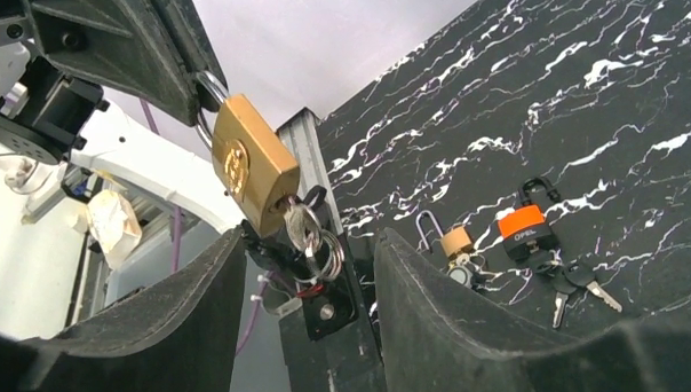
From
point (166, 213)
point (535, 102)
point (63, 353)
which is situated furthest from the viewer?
point (166, 213)

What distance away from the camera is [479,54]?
2.238 ft

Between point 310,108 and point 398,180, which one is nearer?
point 398,180

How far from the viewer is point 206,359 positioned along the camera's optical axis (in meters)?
0.10

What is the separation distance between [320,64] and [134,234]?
1.680 ft

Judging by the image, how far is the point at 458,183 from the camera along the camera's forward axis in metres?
0.59

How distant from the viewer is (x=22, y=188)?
130.0 centimetres

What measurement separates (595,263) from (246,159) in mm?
405

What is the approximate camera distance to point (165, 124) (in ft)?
2.69

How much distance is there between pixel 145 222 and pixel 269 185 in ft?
3.17

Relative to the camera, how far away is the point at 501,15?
69.9cm

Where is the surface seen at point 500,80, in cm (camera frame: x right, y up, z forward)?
(19.6, 14.7, 63.6)

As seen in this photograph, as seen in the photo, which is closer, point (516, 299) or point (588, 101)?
point (516, 299)

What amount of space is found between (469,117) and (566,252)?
225 millimetres

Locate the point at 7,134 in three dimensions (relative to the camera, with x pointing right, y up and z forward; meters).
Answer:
(-0.310, 0.056, 0.431)

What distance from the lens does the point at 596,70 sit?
55.8 cm

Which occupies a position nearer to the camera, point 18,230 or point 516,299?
point 516,299

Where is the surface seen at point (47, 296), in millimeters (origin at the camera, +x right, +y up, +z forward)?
(-1568, -527, 2525)

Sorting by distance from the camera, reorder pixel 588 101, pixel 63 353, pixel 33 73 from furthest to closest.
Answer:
1. pixel 588 101
2. pixel 33 73
3. pixel 63 353

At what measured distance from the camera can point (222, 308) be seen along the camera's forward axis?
0.11 meters

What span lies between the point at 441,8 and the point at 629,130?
0.38 meters

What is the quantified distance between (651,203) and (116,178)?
0.53 meters

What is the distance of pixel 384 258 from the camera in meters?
0.13
